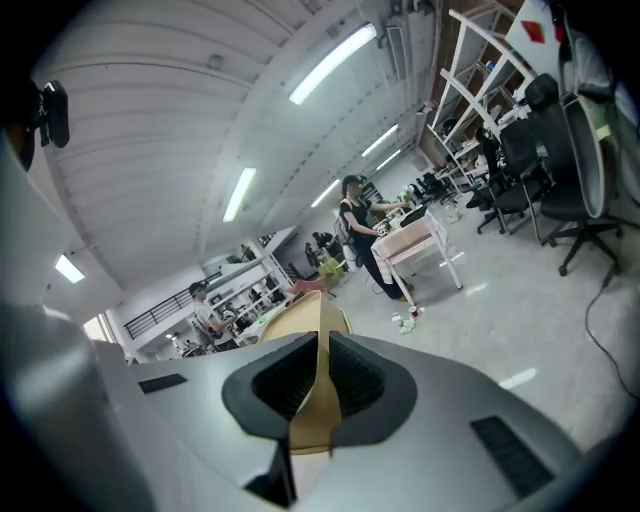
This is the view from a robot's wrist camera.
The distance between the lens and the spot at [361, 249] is 1.56 m.
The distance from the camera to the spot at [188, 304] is 5.58 m.
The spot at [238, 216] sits 3.09 m from the camera.
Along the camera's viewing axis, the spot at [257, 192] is 2.84 m out.
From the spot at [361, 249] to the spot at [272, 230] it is 3.64 m.
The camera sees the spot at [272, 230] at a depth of 4.51 m.
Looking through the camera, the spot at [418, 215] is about 1.08 m away.
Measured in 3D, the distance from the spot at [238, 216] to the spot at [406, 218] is 3.30 m.
